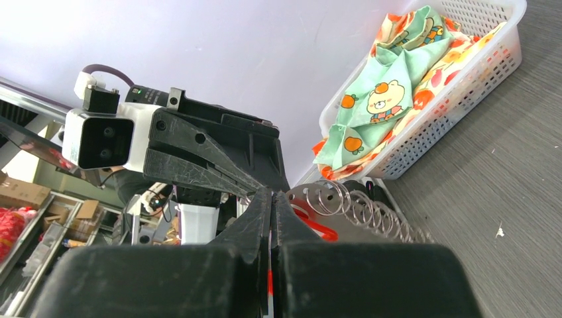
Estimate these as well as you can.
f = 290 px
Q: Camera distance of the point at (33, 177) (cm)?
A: 352.9 centimeters, roughly.
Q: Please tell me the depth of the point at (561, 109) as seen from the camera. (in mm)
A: It's roughly 369 millimeters from the lens.
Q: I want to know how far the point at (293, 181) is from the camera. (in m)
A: Depth: 0.828 meters.
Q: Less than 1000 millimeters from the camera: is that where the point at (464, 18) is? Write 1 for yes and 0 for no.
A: 1
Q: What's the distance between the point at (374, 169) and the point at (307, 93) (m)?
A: Close to 0.268 meters.
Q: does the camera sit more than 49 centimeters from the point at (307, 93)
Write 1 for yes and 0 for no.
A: 1
